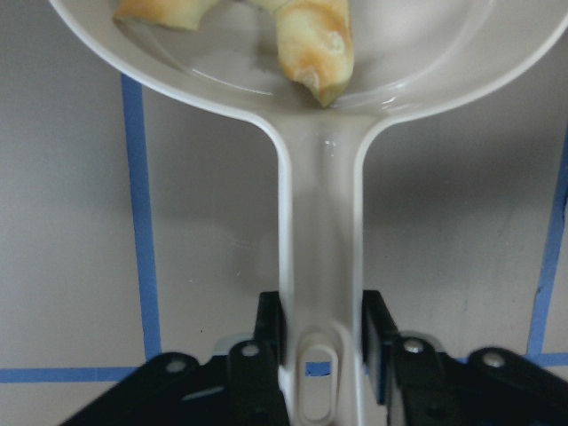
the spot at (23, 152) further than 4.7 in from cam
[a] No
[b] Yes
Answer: [b]
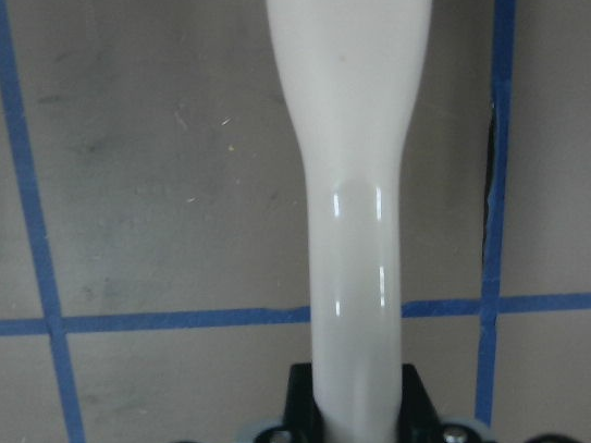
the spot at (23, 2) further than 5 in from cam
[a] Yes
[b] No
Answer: [a]
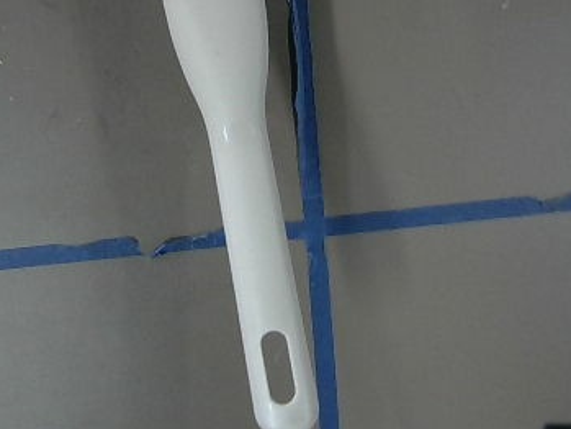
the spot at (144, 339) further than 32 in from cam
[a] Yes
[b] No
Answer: [b]
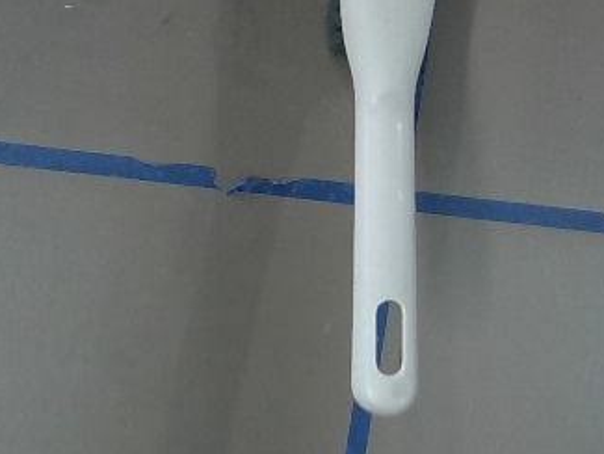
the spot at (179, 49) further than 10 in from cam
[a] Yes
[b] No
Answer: [a]
